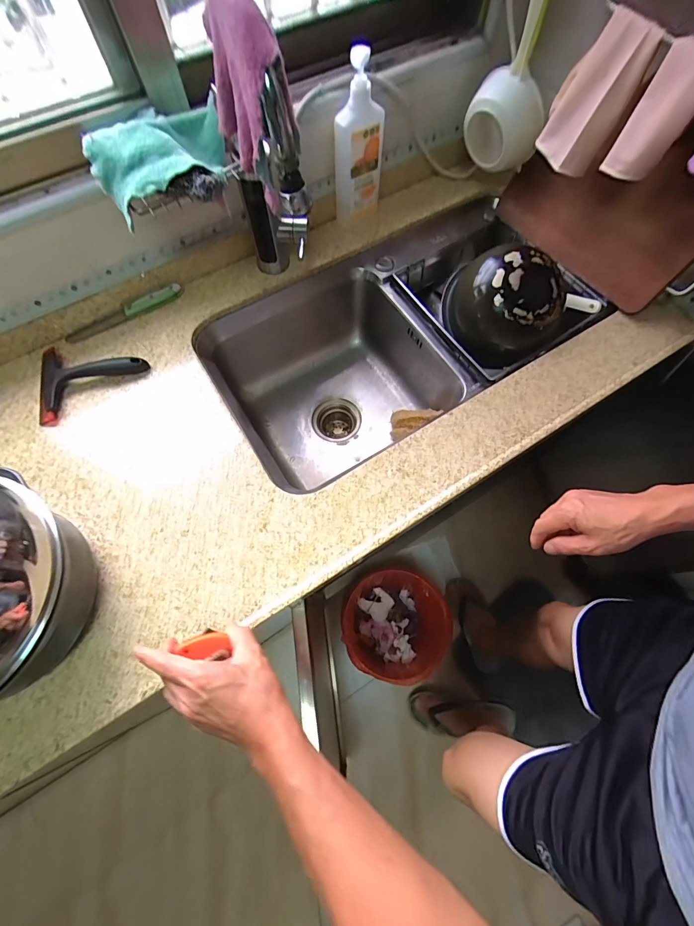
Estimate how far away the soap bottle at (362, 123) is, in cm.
61.8
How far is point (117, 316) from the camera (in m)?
0.649
